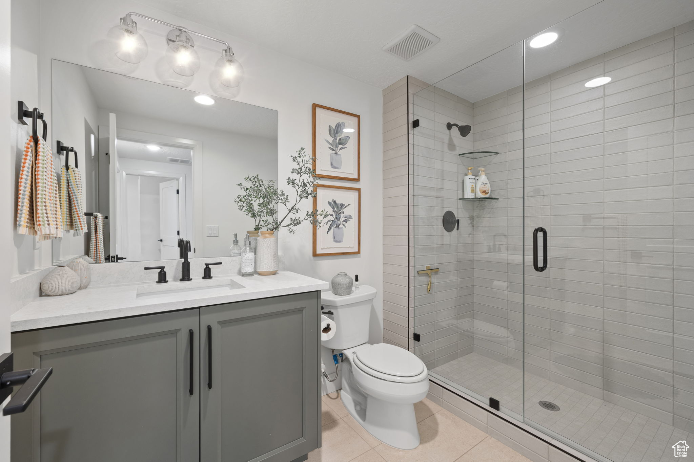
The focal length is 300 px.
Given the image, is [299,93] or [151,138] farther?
[299,93]

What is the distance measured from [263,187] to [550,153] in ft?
5.72

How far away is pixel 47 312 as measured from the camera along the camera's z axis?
0.98 m

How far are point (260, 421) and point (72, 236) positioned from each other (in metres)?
1.24

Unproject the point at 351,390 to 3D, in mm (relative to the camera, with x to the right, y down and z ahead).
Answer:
(30, 1116, 2070)

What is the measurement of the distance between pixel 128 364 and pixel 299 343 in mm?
675

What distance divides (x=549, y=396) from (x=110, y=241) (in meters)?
2.54

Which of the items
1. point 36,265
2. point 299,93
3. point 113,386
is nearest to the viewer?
point 113,386

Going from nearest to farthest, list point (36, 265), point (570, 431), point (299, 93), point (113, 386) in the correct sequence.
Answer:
point (113, 386) → point (36, 265) → point (570, 431) → point (299, 93)

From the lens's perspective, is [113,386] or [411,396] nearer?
[113,386]

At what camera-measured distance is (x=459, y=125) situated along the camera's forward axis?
83.6 inches

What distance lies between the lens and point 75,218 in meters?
1.35

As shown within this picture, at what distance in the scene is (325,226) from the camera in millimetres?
2258

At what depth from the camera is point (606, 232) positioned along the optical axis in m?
1.55

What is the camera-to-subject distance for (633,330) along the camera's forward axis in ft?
4.94

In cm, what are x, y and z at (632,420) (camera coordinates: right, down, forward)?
(142, 94, 147)

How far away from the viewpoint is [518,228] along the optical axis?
1817 millimetres

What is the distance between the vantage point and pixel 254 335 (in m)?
1.32

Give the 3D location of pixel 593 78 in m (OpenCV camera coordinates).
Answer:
(1.30, -0.80, 1.55)

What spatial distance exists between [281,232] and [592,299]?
1899 mm

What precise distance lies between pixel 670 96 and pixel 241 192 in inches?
88.7

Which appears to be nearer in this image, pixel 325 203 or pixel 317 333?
pixel 317 333

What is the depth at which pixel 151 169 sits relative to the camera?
1653 millimetres
